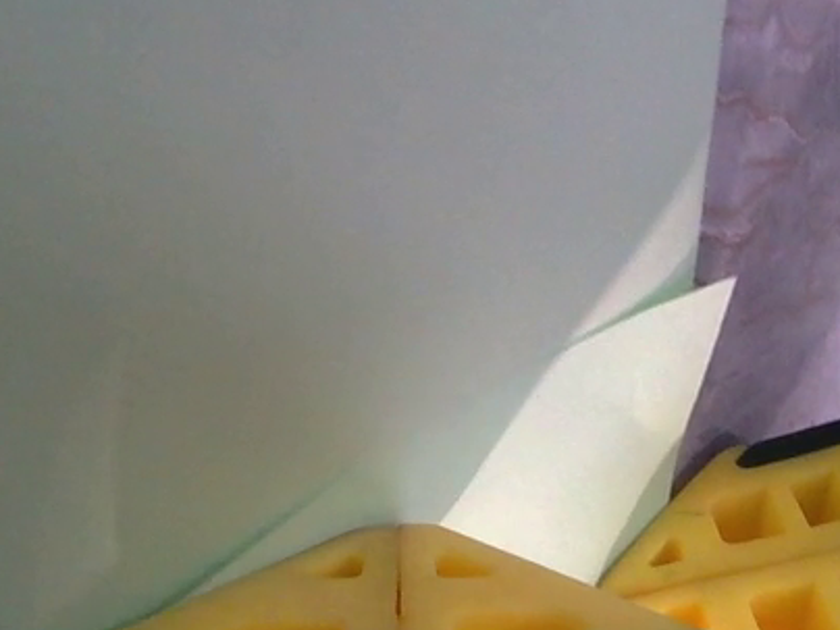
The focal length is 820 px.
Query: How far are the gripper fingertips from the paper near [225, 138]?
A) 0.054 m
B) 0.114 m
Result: A
